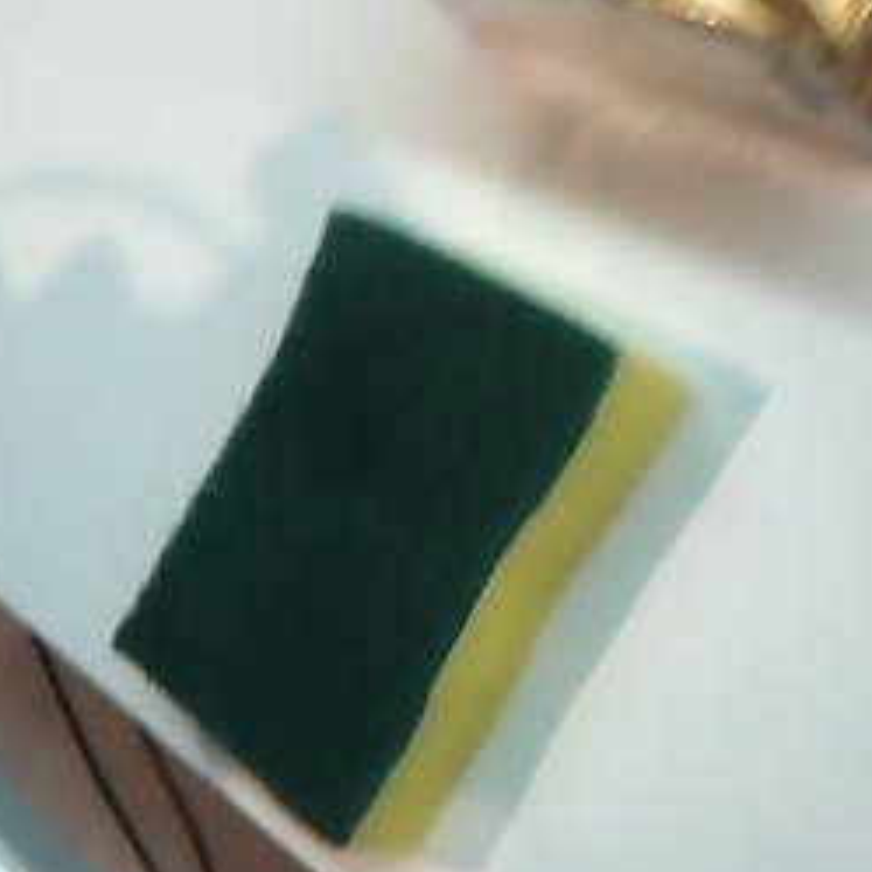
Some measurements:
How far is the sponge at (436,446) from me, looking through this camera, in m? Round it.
Roughly 0.28 m.

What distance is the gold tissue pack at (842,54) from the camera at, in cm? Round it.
Depth: 22 cm.

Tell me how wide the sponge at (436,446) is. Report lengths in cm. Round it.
It's about 7 cm across.

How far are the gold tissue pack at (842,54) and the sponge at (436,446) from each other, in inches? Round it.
About 4 in apart.

